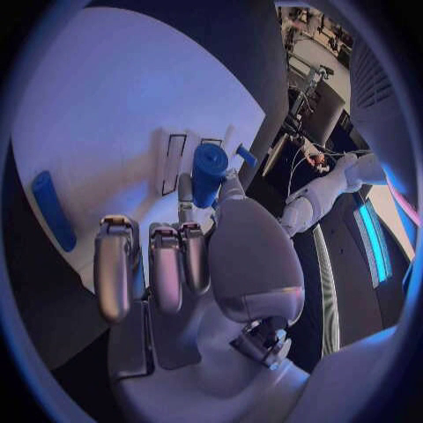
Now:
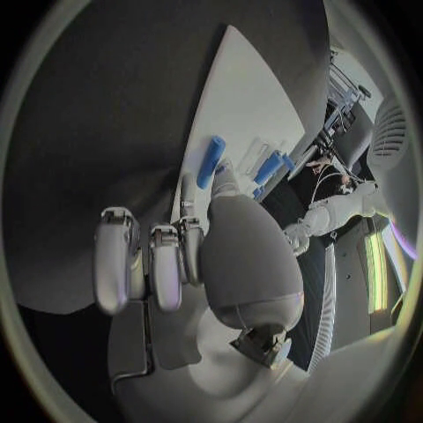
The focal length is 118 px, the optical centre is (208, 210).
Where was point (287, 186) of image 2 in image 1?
[261, 183]
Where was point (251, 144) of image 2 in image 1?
[153, 147]
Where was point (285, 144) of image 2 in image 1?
[237, 133]
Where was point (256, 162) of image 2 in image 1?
[177, 172]
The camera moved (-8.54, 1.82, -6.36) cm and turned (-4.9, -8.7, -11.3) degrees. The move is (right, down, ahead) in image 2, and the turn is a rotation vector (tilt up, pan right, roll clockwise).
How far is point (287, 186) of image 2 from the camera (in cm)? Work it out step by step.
In image 1: (261, 183)
Lens distortion: too large to triangulate
Depth: about 210.6 cm
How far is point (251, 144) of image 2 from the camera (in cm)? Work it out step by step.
In image 1: (153, 147)
Lens distortion: too large to triangulate
Depth: about 15.6 cm
